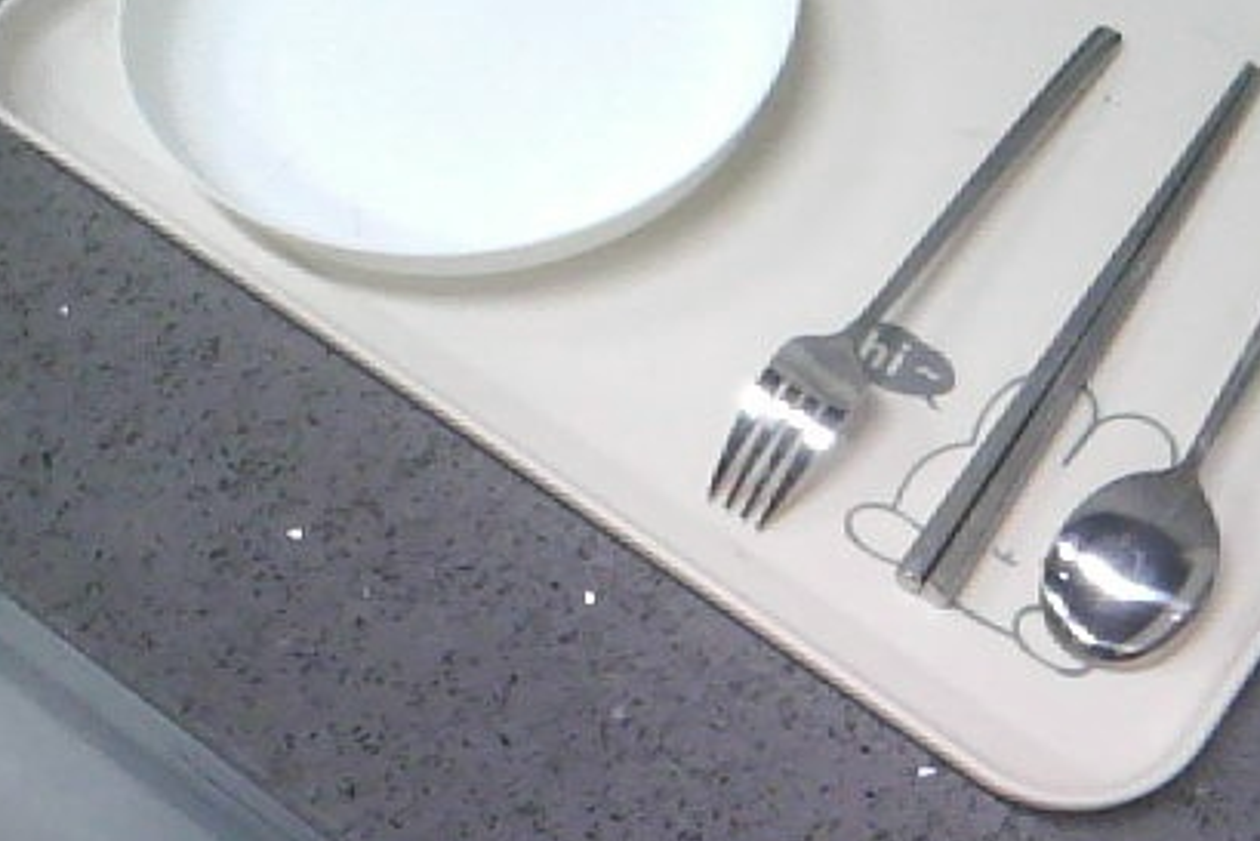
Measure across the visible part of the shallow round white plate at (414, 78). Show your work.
True size ~ 17.3 cm
Opposite edges: (130, 81), (774, 81)
Size in pixels = 774 - 130 = 644 px
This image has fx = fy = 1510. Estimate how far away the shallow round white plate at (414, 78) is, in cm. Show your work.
Depth = focal length * true size / size in pixels = 1510 * 17.3 / 644 = 40.6 cm
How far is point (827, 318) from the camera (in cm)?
38.9
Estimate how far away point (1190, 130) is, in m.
0.414
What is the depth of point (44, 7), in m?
0.431
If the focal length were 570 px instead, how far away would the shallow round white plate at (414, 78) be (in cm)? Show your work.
Depth = focal length * true size / size in pixels = 570 * 17.3 / 644 = 15.3 cm
